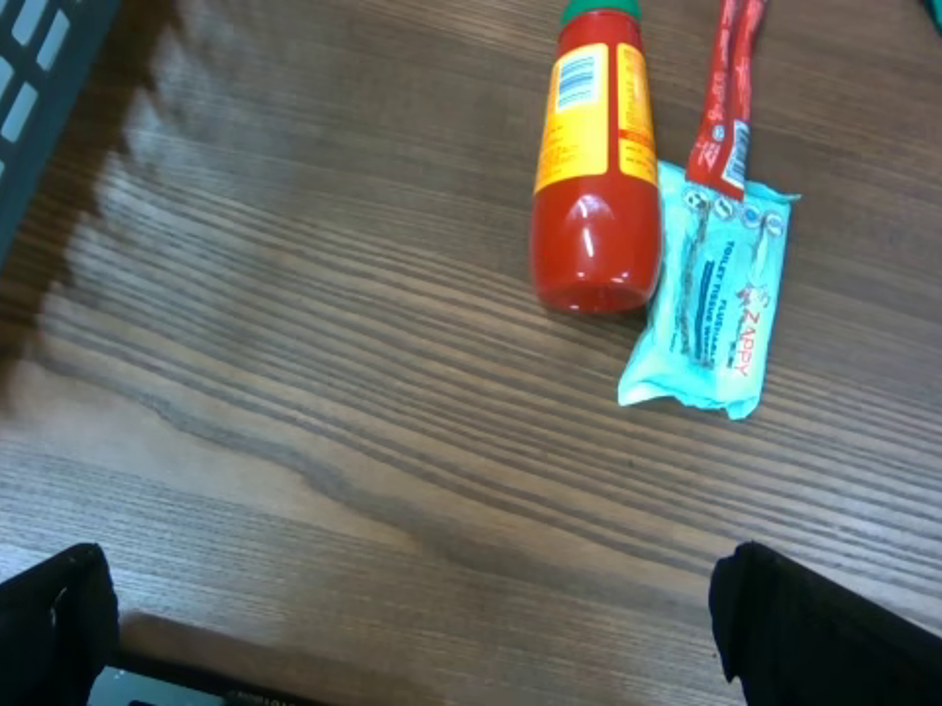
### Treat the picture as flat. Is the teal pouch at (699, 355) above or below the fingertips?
above

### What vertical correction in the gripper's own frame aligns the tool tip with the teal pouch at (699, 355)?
down by 6.4 centimeters

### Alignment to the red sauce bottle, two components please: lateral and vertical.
right by 7.9 centimeters, up by 0.7 centimeters

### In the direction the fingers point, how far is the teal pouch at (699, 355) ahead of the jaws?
20.6 centimeters

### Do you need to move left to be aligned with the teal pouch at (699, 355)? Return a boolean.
false

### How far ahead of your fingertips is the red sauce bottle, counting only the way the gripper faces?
21.2 centimeters

